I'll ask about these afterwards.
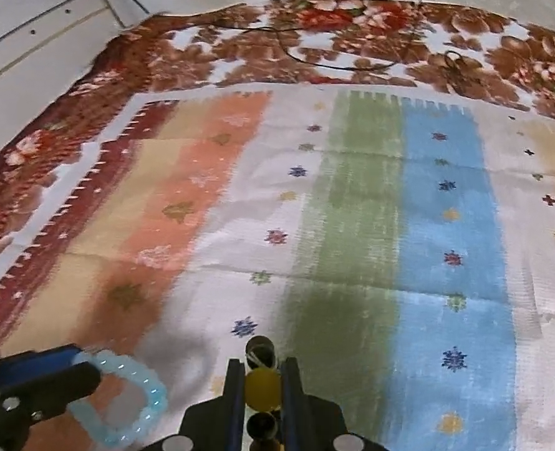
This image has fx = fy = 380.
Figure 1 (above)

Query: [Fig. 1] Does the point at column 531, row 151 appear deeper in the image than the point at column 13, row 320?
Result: yep
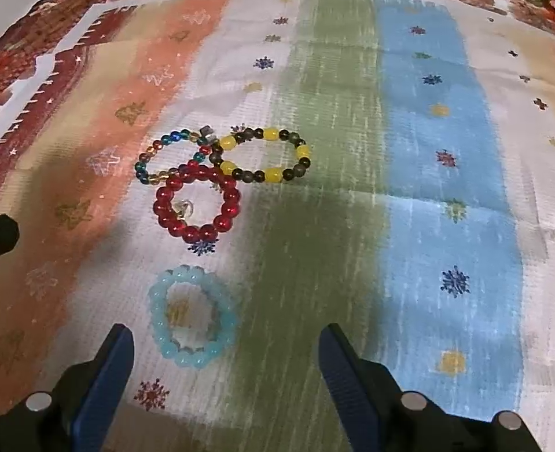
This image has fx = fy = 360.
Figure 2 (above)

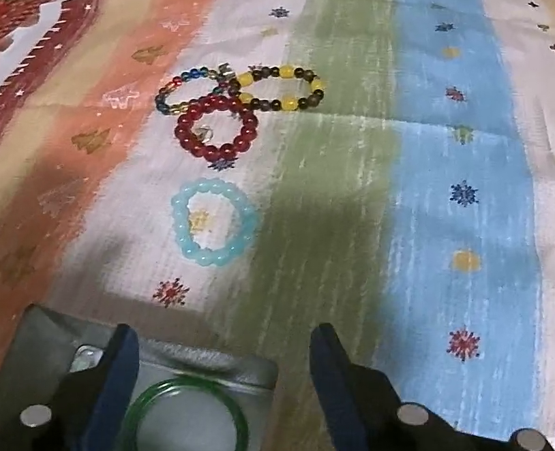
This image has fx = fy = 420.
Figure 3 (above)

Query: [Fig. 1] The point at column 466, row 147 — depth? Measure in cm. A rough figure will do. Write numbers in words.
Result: fifty centimetres
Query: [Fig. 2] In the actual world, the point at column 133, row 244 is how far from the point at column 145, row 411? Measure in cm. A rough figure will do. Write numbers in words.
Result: thirteen centimetres
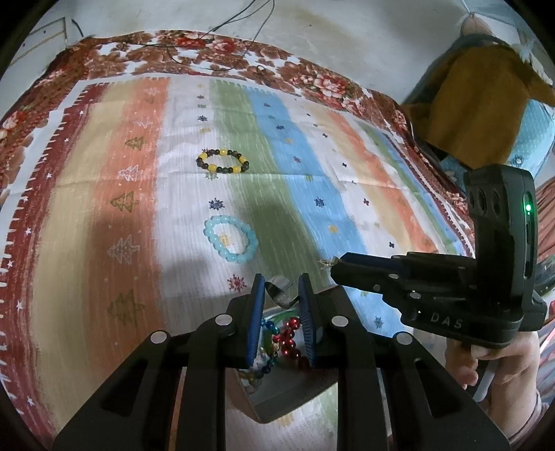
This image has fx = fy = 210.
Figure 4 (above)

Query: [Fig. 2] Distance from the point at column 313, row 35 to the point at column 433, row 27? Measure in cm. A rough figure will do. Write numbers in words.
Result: eighteen centimetres
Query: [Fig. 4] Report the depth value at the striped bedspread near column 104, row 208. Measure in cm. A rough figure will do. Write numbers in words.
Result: twenty-one centimetres
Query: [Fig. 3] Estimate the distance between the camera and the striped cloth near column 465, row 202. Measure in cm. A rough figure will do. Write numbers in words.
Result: twenty-nine centimetres
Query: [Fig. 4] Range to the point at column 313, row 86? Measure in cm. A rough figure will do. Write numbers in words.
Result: eighty centimetres
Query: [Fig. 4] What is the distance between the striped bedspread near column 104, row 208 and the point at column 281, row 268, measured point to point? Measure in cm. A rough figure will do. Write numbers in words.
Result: twenty-six centimetres
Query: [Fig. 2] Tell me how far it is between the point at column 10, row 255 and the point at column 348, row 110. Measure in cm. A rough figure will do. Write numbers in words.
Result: thirty-five centimetres
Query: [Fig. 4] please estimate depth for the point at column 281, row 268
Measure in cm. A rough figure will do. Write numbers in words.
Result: twenty-eight centimetres
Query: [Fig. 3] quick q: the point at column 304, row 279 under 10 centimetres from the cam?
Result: nope
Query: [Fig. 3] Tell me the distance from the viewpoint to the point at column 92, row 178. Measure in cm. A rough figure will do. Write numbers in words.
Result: thirty-three centimetres
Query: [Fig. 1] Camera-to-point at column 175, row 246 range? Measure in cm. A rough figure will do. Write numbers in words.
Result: forty-three centimetres
